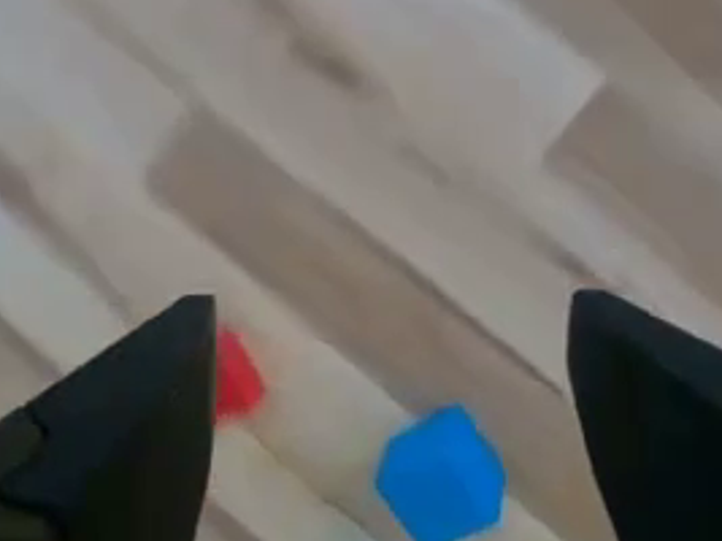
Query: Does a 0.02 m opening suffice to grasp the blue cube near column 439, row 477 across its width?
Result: No
